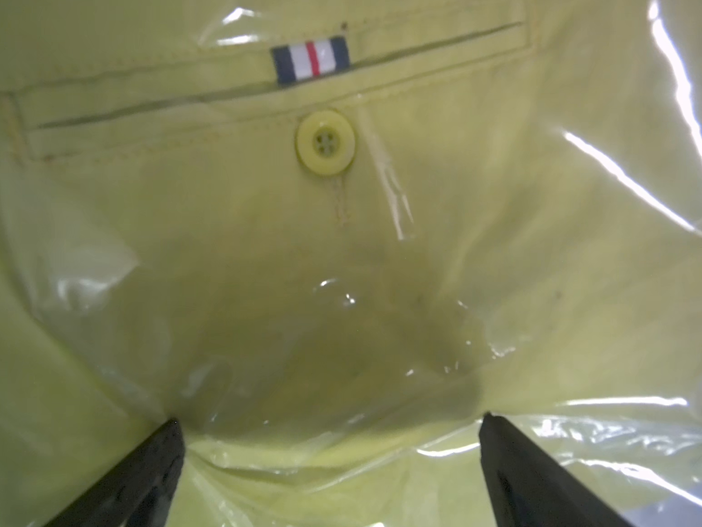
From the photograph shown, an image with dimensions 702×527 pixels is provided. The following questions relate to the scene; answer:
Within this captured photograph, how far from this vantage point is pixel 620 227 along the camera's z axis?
0.094m

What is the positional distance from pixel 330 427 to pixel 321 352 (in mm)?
26

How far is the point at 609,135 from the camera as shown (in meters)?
0.087

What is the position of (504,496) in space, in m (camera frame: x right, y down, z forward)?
(0.042, 0.060, 0.087)

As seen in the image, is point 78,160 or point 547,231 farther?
point 547,231

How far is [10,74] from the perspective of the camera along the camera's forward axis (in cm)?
6.2

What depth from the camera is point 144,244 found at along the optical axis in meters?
0.077

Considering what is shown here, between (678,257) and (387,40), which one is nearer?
(387,40)

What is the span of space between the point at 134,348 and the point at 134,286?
18 mm

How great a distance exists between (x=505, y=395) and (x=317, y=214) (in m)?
0.095

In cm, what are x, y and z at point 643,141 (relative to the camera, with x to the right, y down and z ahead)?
(8.1, -3.2, 8.9)

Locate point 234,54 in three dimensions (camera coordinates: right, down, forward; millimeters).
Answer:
(-27, -46, 70)

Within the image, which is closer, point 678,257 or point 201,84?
point 201,84

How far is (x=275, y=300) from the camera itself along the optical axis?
92 mm

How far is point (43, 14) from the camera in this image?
6.2 cm

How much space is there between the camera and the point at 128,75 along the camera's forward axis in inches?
2.61

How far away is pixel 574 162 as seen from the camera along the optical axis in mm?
87

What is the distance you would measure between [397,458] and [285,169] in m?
0.102

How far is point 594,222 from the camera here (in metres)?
0.092

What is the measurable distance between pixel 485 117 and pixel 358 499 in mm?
124

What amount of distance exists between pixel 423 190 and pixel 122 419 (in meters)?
0.109
